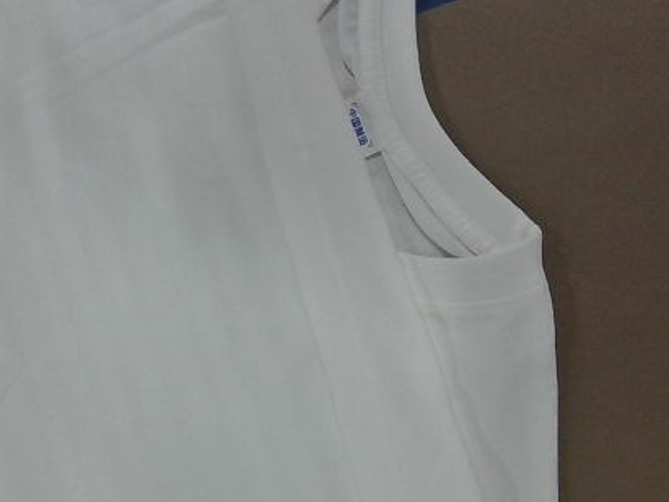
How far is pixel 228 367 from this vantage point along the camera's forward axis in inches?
14.94

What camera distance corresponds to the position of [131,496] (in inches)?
15.85

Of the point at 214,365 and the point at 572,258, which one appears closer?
the point at 572,258

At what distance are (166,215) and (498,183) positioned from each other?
6.77 inches

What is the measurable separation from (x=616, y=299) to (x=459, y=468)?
10.1cm

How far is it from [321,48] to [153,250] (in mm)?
136

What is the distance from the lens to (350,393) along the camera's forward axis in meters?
0.355

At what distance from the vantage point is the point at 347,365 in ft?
1.165

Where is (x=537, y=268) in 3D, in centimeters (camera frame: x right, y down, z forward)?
(8.8, 0.7, 32.5)

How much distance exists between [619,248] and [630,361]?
0.047 meters

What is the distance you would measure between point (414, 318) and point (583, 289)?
75 millimetres

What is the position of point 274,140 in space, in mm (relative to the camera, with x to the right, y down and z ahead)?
(-29, -54, 368)

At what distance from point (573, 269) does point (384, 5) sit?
5.84 inches

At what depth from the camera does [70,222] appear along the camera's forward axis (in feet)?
1.361

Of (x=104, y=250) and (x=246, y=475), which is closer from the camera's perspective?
(x=246, y=475)

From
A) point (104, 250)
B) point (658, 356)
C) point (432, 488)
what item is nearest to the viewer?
point (658, 356)

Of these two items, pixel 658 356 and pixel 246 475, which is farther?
pixel 246 475

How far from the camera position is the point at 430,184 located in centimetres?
34.0

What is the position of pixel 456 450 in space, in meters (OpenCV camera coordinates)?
(0.054, 0.089, 0.336)

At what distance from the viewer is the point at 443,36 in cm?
34.1

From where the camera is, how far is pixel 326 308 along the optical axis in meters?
0.359

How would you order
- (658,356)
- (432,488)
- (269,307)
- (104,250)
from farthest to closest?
(104,250), (269,307), (432,488), (658,356)

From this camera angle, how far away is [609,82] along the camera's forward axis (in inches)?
12.46
